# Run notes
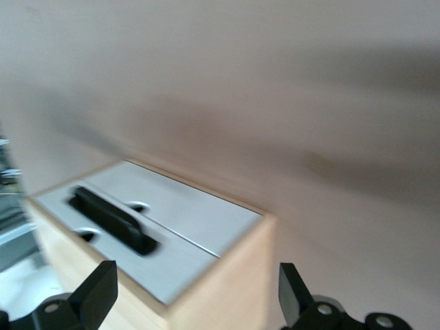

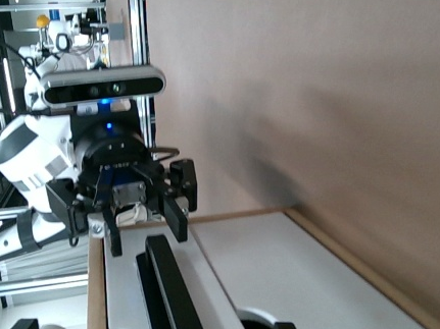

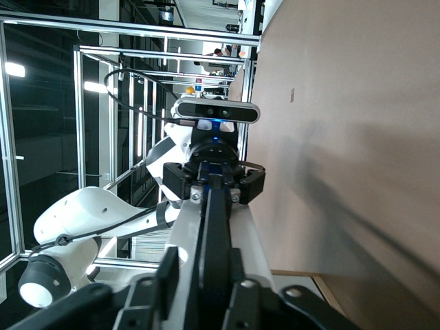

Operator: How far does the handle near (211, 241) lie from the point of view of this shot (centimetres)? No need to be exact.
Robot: roughly 14 cm
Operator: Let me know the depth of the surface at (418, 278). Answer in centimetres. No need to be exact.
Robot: roughly 21 cm
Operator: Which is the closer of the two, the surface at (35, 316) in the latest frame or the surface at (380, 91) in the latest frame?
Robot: the surface at (35, 316) in the latest frame
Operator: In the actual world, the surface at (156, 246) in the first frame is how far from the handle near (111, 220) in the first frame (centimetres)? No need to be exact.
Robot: roughly 7 cm
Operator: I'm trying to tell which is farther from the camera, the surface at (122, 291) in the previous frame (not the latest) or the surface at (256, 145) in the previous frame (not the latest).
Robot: the surface at (256, 145) in the previous frame (not the latest)
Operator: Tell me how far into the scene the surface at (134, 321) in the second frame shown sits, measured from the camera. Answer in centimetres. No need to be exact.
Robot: roughly 23 cm
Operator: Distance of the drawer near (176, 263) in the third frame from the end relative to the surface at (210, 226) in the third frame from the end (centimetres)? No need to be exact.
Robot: roughly 8 cm
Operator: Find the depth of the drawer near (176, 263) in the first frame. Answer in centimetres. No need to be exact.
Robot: roughly 31 cm
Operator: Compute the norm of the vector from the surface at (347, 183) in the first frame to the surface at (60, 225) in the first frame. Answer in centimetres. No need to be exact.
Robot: roughly 38 cm
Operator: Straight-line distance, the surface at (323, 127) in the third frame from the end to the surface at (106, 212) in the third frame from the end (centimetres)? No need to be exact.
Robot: roughly 29 cm
